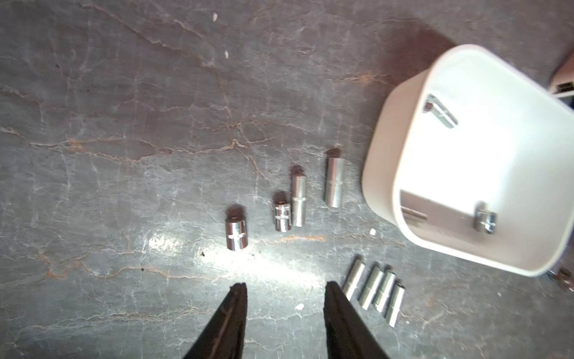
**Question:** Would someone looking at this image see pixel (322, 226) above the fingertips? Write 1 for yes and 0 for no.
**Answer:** 1

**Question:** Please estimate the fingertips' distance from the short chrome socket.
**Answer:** 32 centimetres

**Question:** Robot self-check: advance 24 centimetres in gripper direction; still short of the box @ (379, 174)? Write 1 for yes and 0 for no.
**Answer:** 0

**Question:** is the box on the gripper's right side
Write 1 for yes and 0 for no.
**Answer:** 1

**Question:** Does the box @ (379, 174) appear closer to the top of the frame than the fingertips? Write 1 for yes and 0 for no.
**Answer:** 1

